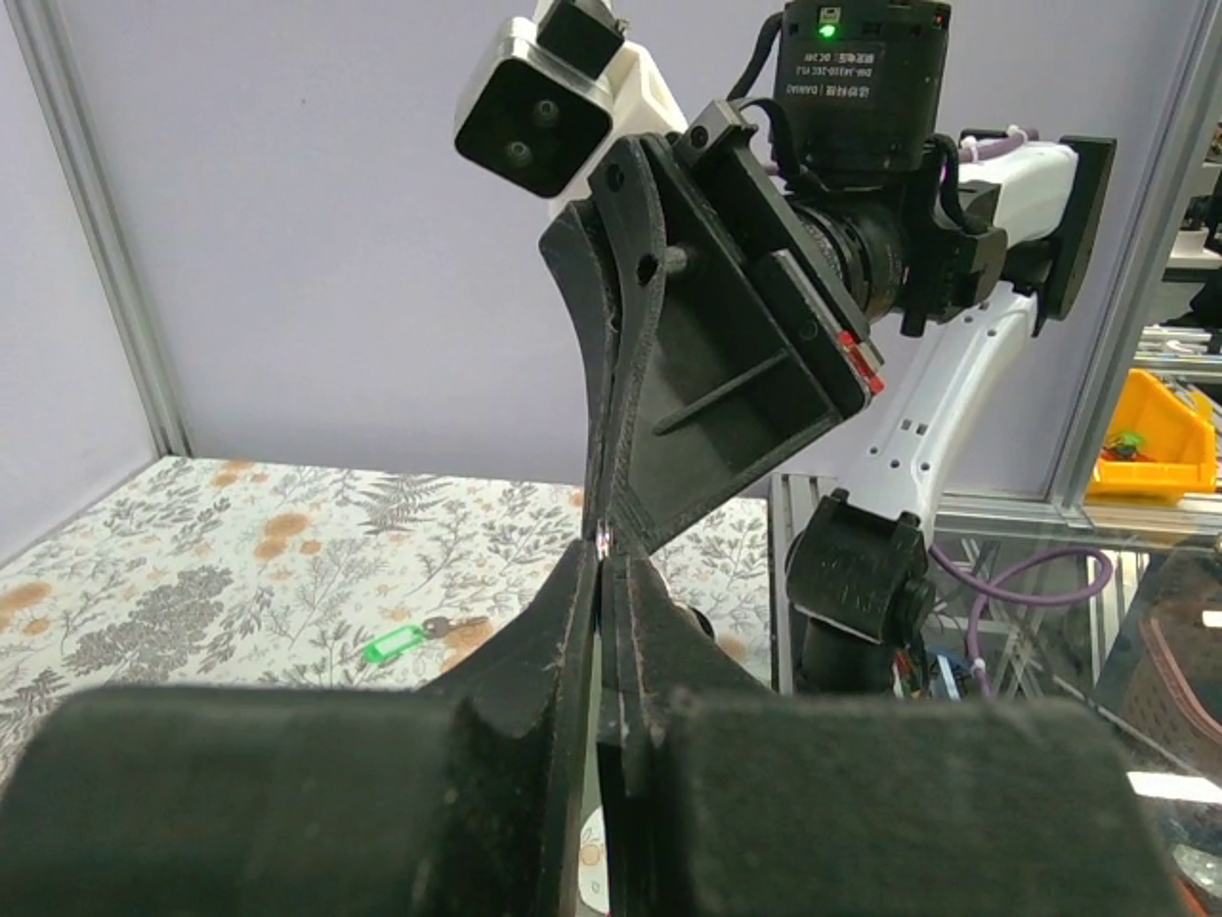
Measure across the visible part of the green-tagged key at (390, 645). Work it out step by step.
Real size ~ 4.8 cm
Endpoints: (366, 658), (422, 630)
Apparent size = sqrt((422 - 366)**2 + (658 - 630)**2) = 63 px
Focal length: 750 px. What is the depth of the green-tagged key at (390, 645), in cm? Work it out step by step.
Depth = focal length * real size / apparent size = 750 * 4.8 / 63 = 57.1 cm
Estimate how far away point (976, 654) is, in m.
0.57
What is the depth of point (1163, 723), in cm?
51.7
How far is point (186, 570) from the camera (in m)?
0.68
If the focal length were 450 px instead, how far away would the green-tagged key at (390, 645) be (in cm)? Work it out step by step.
Depth = focal length * real size / apparent size = 450 * 4.8 / 63 = 34.3 cm
